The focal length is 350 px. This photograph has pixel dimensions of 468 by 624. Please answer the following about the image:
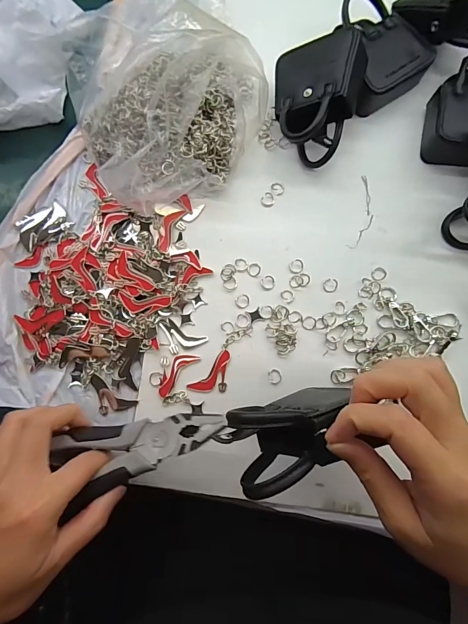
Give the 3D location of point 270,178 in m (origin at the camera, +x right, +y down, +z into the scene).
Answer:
(0.036, -0.130, 0.339)

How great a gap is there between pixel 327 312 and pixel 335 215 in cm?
9.5

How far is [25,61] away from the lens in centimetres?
32.3

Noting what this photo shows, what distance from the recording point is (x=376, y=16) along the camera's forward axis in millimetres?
330

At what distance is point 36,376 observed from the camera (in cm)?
30.9

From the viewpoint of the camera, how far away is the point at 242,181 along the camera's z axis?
1.108 feet

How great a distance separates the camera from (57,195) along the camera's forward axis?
0.339 meters

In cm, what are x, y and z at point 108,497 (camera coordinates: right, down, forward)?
(-9.1, 13.4, 24.9)

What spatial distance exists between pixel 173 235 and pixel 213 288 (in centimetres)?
6.3

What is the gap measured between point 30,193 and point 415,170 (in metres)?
0.376

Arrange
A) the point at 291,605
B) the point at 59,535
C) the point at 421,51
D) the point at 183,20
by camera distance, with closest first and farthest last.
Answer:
the point at 59,535, the point at 183,20, the point at 421,51, the point at 291,605

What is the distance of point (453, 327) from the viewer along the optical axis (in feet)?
1.021

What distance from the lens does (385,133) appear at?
0.348m

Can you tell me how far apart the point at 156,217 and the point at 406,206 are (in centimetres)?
24.0

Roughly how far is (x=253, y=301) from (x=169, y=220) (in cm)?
11.2

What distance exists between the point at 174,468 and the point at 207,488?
0.032 metres

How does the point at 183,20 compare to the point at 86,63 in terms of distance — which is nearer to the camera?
the point at 183,20

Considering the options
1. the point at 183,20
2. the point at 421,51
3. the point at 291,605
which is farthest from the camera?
the point at 291,605

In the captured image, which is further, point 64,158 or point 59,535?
point 64,158

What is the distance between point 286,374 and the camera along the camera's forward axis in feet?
1.012

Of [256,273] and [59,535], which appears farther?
[256,273]

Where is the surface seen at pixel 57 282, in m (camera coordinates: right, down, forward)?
(-0.163, -0.027, 0.318)

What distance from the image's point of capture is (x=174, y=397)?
0.304 m
